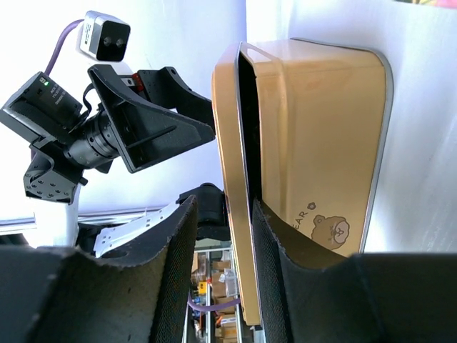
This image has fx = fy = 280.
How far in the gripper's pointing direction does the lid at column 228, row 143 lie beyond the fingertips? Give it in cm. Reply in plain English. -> Along where the gripper points, the separation between its tips and the lid at column 228, row 143 is 1.0cm.
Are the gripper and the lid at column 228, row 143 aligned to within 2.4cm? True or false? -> False
